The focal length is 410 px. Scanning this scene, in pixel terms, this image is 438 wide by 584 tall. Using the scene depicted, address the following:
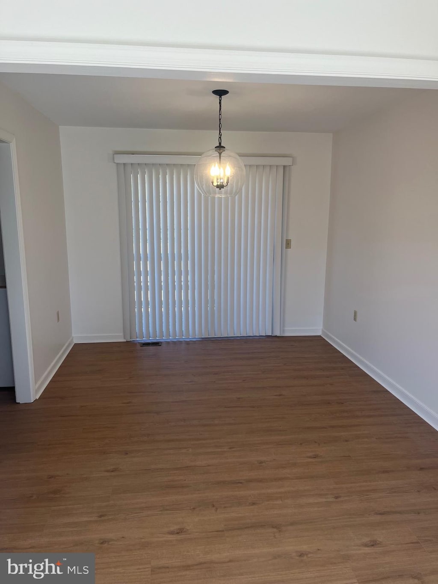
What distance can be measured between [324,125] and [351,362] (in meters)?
2.49

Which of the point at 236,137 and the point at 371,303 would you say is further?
the point at 236,137

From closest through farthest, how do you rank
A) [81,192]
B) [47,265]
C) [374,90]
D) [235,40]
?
[235,40] → [374,90] → [47,265] → [81,192]

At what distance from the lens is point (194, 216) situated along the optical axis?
468cm

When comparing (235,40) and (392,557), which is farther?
(392,557)

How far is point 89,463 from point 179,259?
8.71 feet

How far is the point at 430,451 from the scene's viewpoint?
2686 millimetres

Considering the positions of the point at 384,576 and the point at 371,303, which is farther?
the point at 371,303

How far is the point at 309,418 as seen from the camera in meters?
3.11

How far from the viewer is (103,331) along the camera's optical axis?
4.86m

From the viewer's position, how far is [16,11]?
56.1 inches

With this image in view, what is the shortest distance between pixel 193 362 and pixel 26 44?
10.7 feet

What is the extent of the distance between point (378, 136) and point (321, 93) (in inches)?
38.0

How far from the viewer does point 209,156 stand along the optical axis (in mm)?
3176

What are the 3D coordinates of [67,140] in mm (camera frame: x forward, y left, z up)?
(4414, 1647, 1649)

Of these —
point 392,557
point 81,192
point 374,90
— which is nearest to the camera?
point 392,557

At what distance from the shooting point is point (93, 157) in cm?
448

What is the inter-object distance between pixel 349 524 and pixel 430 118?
2736mm

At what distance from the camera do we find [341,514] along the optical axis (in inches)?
83.9

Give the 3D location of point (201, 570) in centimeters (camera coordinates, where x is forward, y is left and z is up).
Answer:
(179, 8, -123)

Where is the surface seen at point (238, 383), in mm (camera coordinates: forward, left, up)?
(3744, -179, -843)

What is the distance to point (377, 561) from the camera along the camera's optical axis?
1.85 meters

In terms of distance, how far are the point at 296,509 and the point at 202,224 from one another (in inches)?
128
